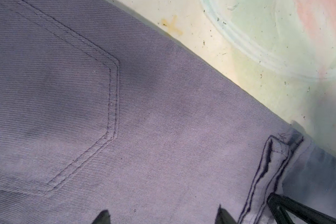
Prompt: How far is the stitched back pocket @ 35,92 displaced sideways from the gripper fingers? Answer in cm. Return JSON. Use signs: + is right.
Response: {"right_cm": -10.0}

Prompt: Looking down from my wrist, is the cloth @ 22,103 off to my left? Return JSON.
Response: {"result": true}

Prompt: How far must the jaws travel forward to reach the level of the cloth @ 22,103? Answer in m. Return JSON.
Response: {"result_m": 0.068}

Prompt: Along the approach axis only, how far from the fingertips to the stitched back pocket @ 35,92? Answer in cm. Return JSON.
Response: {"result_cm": 7.4}

